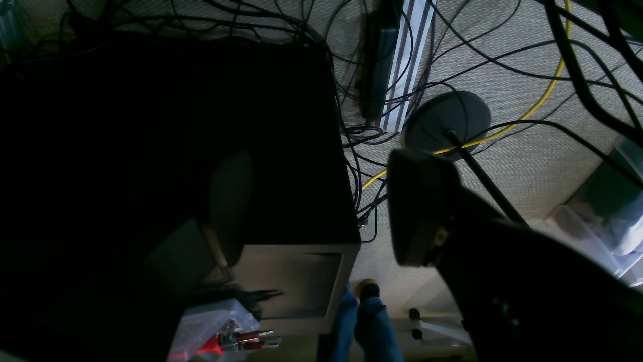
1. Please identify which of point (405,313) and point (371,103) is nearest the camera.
point (371,103)
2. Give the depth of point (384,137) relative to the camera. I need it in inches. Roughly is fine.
roughly 29 inches
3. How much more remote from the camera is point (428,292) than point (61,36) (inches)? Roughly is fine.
roughly 37 inches
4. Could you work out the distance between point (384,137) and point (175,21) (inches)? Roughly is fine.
roughly 21 inches
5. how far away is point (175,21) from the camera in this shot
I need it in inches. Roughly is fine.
roughly 21 inches
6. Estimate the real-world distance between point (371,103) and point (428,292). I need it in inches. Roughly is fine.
roughly 49 inches
